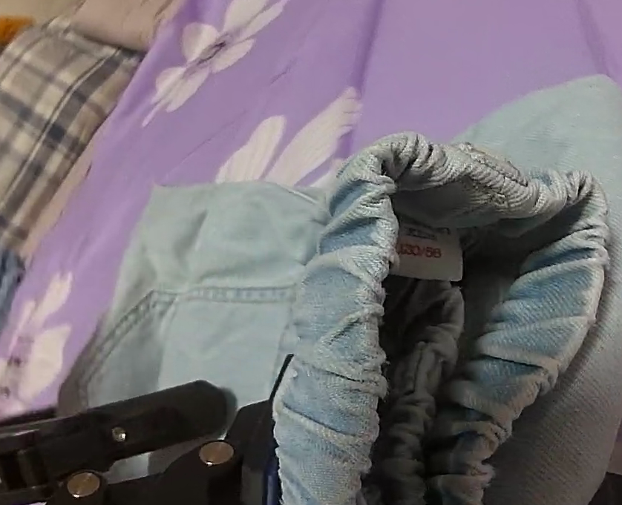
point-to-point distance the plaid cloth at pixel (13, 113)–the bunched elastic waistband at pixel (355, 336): 95.6 cm
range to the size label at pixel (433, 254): 8.1 cm
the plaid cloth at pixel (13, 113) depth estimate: 74.4 cm
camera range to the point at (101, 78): 83.2 cm
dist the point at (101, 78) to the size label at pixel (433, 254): 95.2 cm
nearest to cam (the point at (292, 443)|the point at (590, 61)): the point at (292, 443)
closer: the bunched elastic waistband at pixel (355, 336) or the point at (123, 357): the bunched elastic waistband at pixel (355, 336)
